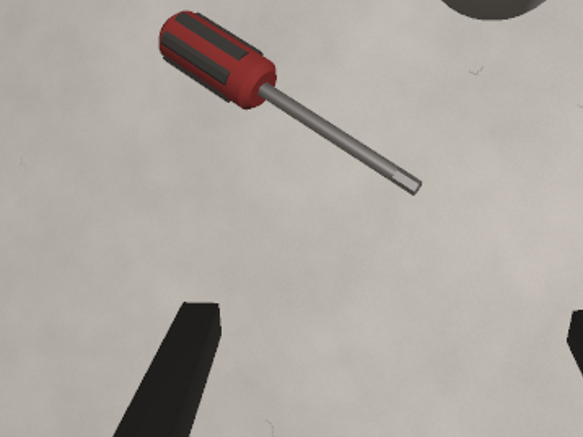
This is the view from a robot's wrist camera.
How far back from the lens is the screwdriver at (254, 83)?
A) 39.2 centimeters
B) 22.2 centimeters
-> B
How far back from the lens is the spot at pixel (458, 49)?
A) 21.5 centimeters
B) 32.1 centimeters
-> A
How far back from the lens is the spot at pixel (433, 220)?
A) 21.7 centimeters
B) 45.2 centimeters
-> A
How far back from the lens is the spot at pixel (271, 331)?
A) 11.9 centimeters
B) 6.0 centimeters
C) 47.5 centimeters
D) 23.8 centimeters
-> D
